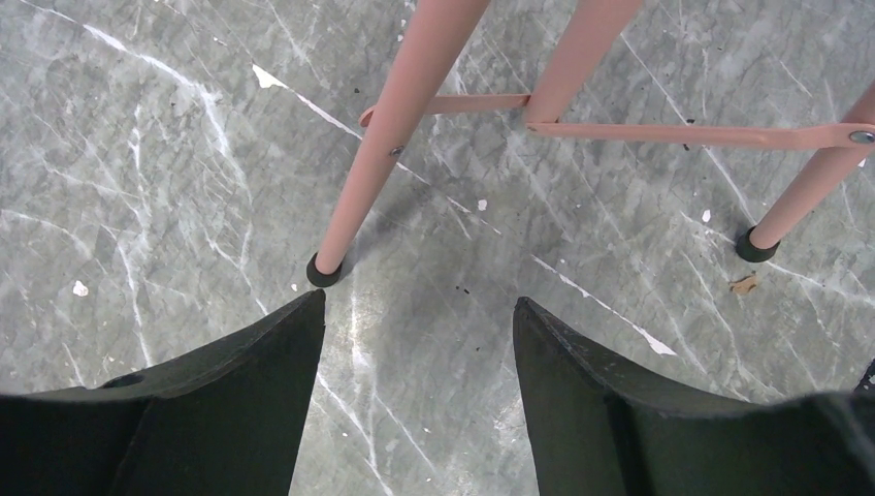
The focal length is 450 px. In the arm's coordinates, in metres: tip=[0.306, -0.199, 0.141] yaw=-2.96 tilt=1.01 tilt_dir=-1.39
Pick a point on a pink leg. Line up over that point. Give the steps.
Pink leg: pixel (445, 20)
Going straight down, the gripper lands at: (429, 303)
Offset right in the image ≈ 0.008 m
Offset up in the image ≈ 0.065 m
Image right, in the arm's axes = (cos(yaw), sin(yaw)) = (cos(-2.96), sin(-2.96)) = (-0.984, -0.181)
Image up, in the arm's axes = (-sin(yaw), cos(yaw)) = (0.181, -0.984)
Move = offset right · image right + offset up · image up = 0.008 · (-0.984, -0.181) + 0.065 · (0.181, -0.984) = (0.004, -0.065) m
Target = tip + move = (0.306, -0.199) + (0.004, -0.065) = (0.310, -0.264) m
Distance to move = √(0.004² + (-0.065)²) = 0.065 m
Lined up already (within 0.02 m)? 0.065 ≥ 0.02, so no
